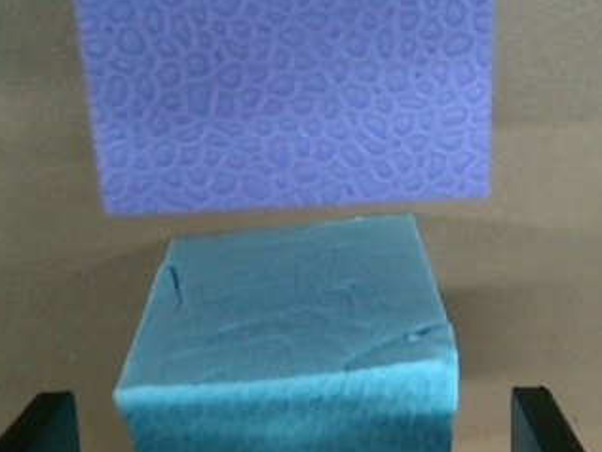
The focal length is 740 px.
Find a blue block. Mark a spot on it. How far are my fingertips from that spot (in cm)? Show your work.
Where the fingertips would meet: pixel (296, 407), depth ≈ 16.4 cm
Blue block: pixel (287, 394), depth ≈ 12.3 cm
Forward = object depth − fingertip depth = 12.3 − 16.4 = -4.1 cm
Right of the fingertips ≈ 0.1 cm
Down from the fingertips ≈ -1.7 cm
Straight-line distance = √(forward² + right² + down²) = √((-4.1)² + 0.1² + (-1.7)²) = 4.4 cm
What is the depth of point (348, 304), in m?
0.144
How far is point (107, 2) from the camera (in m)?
0.164
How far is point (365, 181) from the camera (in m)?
0.177
